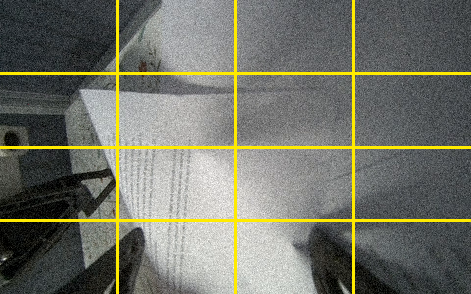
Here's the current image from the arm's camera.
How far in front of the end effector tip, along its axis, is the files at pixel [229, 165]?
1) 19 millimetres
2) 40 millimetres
2

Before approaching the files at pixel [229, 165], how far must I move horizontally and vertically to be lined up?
3 millimetres right / 19 millimetres up

